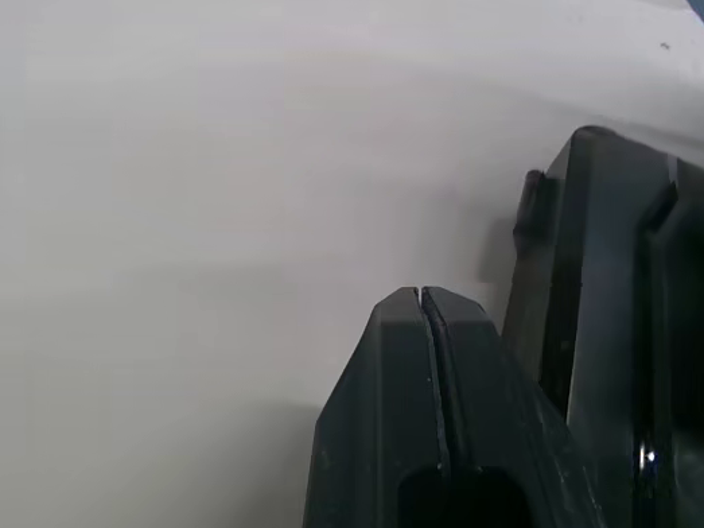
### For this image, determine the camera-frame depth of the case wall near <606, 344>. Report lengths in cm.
10.3 cm

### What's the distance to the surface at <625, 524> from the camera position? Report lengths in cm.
8.3 cm

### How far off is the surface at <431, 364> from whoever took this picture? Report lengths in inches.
2.6 in

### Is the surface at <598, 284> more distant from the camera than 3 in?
yes

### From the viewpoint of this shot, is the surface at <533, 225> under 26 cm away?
yes

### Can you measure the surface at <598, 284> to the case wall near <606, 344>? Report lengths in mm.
17 mm

